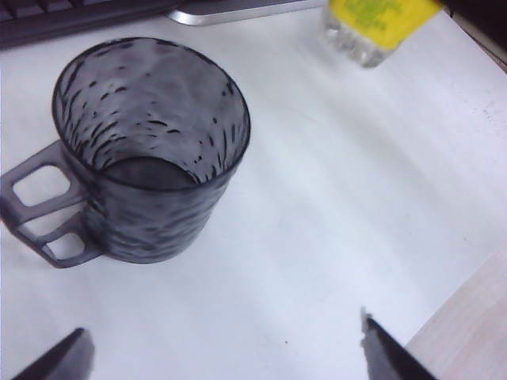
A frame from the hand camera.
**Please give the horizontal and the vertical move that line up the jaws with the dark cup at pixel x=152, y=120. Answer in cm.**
left by 5.6; up by 1.2

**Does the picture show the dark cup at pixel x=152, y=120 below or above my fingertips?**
above

